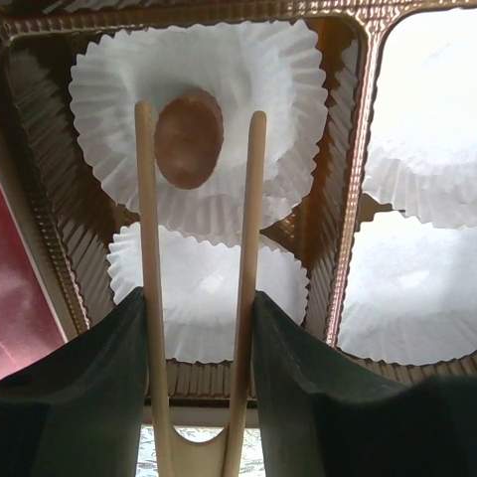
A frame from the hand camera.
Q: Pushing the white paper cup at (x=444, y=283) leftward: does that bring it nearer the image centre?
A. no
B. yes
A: B
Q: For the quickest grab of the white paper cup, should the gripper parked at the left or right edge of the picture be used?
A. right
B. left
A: A
